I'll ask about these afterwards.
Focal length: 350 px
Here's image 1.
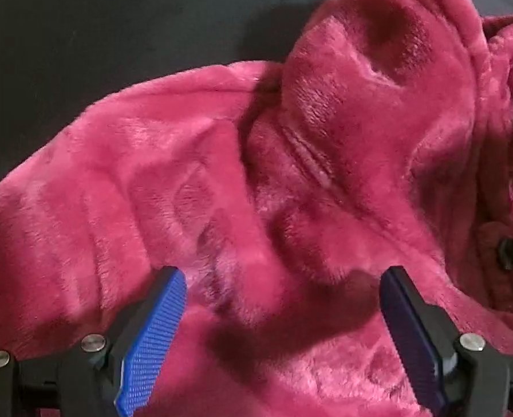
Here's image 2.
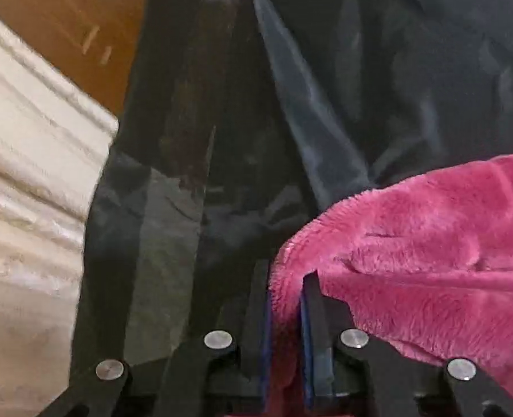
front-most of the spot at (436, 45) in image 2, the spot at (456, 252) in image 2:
the spot at (456, 252) in image 2
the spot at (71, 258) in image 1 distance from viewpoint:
9.9 cm
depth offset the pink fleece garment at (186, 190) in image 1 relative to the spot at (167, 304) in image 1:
2.1 cm
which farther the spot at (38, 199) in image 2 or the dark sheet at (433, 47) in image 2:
the spot at (38, 199) in image 2
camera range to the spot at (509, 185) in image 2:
13.3 cm
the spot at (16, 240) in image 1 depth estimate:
9.8 cm
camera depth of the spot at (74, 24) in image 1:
17.4 cm
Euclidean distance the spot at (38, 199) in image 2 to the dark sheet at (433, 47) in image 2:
64.4 cm
